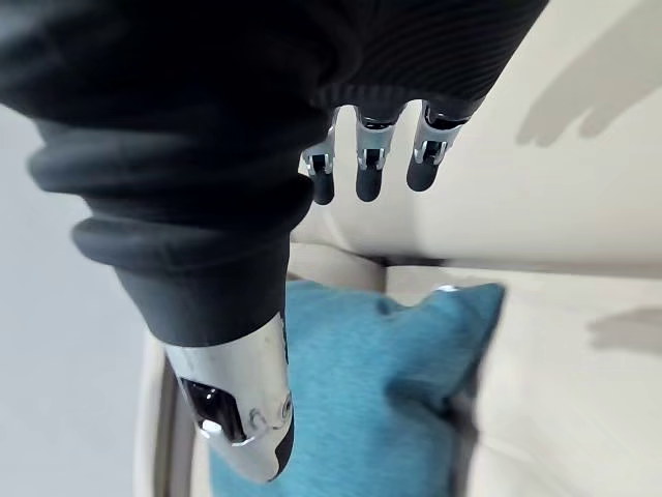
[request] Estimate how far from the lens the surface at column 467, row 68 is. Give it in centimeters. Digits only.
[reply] 7.2
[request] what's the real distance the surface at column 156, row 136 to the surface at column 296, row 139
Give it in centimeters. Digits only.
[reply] 2.2
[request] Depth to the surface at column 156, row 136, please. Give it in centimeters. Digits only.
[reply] 4.5
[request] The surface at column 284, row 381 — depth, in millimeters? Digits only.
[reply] 82
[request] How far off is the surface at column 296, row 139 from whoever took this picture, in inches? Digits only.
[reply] 2.1
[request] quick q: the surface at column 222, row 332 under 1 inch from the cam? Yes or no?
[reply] no
